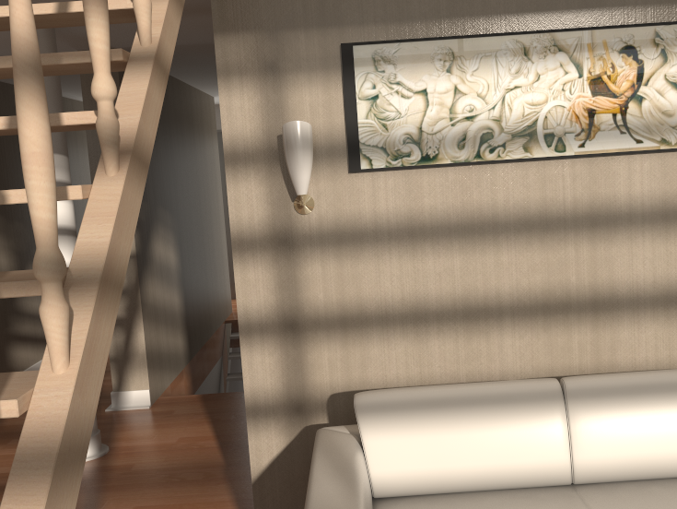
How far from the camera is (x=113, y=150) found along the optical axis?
181 centimetres

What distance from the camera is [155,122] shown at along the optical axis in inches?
83.3

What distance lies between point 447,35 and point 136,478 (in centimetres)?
274

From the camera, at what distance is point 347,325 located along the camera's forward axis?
3240 mm

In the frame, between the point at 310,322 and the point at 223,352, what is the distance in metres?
5.42

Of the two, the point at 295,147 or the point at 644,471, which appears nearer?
the point at 644,471

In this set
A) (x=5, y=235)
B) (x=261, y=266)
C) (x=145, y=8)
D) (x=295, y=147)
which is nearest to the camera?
(x=145, y=8)

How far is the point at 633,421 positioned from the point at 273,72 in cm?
183

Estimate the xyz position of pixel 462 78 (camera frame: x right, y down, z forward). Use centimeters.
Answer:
(48, -67, 312)

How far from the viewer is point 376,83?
3.12 meters

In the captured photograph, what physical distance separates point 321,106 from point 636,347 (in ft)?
5.15

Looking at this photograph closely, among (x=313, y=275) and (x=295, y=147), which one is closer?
(x=295, y=147)

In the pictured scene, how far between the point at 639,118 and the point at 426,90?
0.83m

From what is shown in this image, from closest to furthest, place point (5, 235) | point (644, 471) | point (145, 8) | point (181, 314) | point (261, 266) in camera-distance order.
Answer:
point (145, 8), point (644, 471), point (261, 266), point (5, 235), point (181, 314)

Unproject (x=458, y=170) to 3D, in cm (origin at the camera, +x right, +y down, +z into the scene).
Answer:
(47, -33, 317)

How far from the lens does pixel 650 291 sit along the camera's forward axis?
3.20 m

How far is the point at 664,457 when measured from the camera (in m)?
2.75

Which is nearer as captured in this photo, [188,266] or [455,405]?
[455,405]

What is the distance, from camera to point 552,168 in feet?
10.4

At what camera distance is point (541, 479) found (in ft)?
9.07

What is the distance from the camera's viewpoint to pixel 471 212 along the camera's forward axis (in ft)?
10.4

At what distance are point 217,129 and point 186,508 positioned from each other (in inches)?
269

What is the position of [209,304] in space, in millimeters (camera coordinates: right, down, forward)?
(-1249, 487, 7966)
